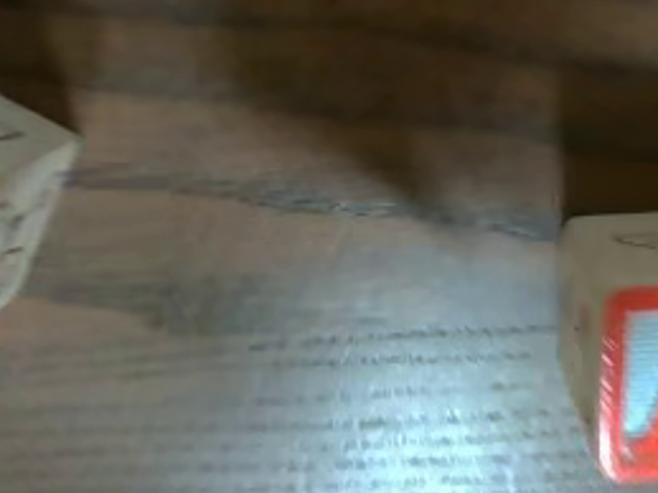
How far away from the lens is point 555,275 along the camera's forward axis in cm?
12.9

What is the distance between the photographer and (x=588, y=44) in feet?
0.386

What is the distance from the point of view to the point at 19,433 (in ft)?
0.476

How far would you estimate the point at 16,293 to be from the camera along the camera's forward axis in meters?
0.137

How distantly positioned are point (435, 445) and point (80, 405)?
0.058m

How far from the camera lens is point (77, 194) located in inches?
5.17

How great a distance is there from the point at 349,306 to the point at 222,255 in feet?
0.068

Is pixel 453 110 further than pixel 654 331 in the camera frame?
Yes

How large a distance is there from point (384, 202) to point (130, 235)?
0.038 meters

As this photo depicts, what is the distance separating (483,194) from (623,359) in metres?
0.037

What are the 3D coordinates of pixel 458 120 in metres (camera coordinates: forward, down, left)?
(0.123, -0.019, -0.020)

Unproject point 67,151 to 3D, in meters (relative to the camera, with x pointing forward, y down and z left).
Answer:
(0.125, -0.013, 0.035)

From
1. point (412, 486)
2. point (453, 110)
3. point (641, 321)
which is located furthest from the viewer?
point (412, 486)

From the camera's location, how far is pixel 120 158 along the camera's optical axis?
0.129 m

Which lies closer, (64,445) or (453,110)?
(453,110)

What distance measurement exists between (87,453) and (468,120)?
0.274ft

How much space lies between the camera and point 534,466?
0.461ft

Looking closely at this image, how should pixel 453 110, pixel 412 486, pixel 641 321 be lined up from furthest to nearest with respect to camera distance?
1. pixel 412 486
2. pixel 453 110
3. pixel 641 321

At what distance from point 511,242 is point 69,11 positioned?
70mm

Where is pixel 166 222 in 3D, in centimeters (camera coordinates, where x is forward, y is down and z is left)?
(13.2, -0.3, 2.3)

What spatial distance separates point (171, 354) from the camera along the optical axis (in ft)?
0.455

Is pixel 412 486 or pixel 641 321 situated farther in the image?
pixel 412 486

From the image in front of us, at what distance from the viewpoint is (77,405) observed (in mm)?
143
